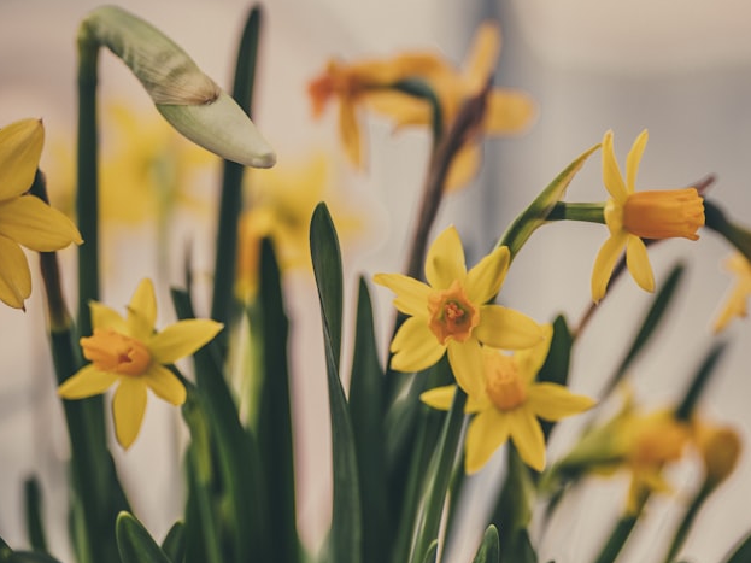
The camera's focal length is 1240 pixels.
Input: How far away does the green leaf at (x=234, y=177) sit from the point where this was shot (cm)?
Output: 36.3
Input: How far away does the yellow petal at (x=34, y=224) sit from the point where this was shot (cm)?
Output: 28.2
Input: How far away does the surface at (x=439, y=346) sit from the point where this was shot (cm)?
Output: 28.7
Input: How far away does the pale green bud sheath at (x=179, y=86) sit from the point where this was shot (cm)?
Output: 29.6
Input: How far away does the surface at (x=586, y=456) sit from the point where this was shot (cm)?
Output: 40.9
